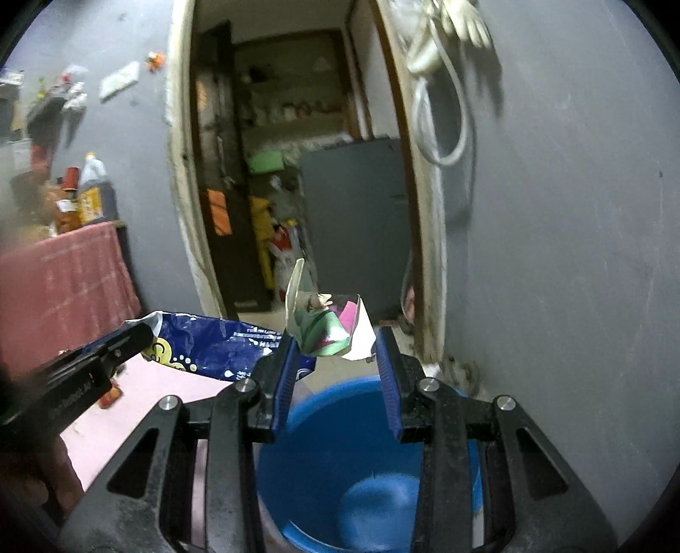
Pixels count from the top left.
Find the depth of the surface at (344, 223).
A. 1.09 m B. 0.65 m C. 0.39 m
A.
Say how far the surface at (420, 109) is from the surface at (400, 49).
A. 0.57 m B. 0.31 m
B.
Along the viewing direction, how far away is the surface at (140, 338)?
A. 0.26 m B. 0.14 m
B.
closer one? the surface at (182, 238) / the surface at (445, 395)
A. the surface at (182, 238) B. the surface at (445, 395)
B.
